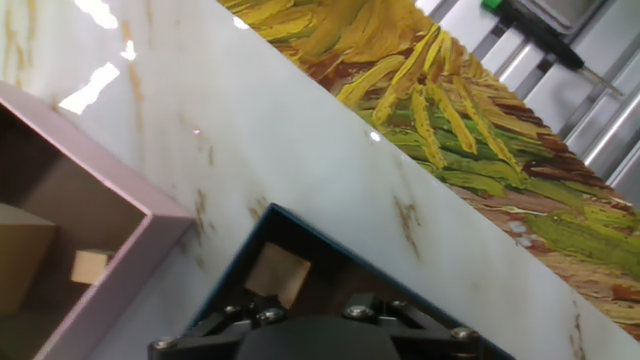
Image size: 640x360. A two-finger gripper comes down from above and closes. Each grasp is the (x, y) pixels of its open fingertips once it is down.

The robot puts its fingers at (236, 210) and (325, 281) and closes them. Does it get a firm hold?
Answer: Yes

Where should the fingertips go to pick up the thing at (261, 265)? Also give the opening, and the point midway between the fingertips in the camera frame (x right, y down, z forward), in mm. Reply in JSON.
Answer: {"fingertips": [[228, 242], [314, 298]], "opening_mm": 67, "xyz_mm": [-34, 61, 293]}

